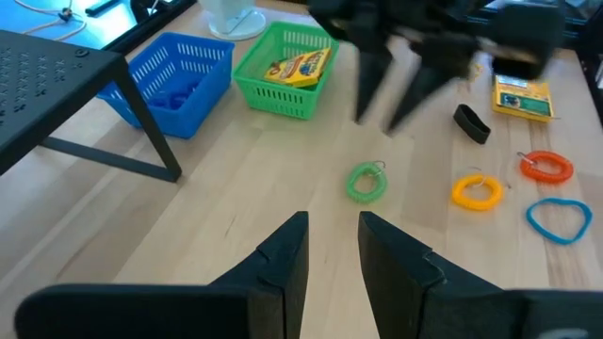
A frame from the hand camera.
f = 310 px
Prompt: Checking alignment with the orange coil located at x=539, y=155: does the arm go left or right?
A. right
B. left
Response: A

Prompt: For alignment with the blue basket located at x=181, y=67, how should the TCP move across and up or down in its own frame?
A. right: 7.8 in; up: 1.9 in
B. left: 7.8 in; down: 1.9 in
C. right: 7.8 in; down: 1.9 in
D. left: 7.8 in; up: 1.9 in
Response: D

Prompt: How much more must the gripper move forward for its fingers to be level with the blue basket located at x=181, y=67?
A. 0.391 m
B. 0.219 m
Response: A

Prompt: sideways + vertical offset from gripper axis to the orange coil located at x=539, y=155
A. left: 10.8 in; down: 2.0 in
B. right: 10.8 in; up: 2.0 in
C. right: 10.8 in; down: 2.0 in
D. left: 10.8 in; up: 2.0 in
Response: C

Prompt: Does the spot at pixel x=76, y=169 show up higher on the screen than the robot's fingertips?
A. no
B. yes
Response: B

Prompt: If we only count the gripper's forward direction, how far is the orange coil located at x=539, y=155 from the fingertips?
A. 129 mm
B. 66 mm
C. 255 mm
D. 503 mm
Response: C

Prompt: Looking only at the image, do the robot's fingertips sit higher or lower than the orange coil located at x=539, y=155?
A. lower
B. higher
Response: A

